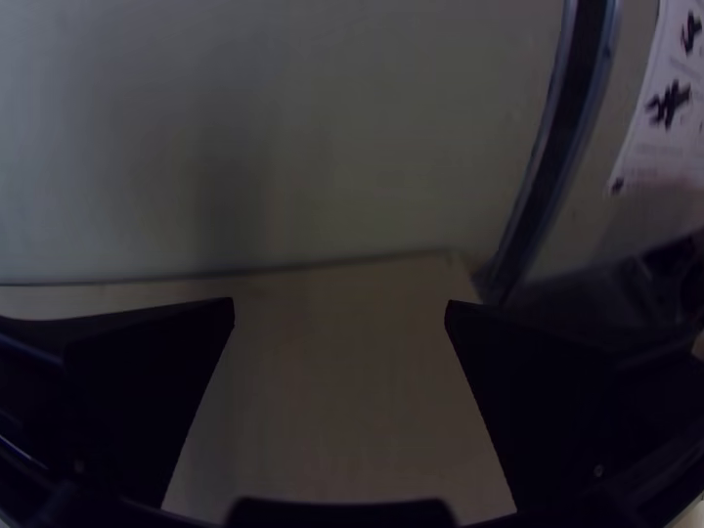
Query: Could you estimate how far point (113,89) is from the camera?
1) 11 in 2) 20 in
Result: 1) 11 in
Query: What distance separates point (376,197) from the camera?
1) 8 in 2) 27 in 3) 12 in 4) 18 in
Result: 4) 18 in
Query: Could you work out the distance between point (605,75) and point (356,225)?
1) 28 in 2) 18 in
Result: 2) 18 in
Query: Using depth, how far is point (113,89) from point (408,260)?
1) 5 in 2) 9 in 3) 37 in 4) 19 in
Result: 4) 19 in
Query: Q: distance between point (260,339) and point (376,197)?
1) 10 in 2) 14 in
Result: 1) 10 in
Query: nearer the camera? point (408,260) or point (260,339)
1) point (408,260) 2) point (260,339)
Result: 2) point (260,339)
